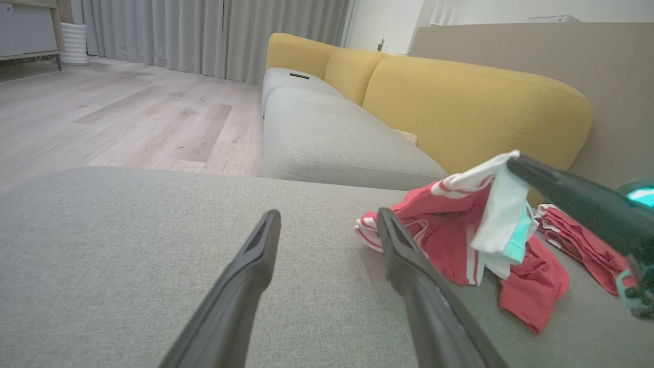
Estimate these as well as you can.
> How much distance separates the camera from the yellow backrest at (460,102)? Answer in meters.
0.857
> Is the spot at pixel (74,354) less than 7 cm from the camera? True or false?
false
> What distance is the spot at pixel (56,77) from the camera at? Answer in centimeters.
181.9
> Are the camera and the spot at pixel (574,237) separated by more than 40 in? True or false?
false
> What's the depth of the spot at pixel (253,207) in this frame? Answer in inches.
13.2
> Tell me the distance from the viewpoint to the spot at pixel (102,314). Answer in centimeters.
17.9
